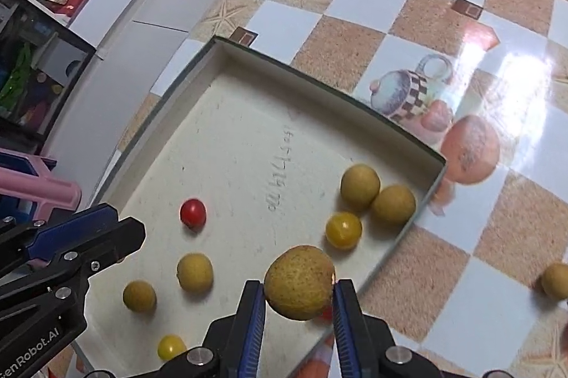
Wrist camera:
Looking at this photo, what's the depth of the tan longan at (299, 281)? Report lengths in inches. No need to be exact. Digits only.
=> 4
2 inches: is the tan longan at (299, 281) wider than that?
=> no
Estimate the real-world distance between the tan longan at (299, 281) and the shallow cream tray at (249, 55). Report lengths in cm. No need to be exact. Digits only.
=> 20
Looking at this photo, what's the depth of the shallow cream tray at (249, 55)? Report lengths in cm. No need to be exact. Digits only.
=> 25
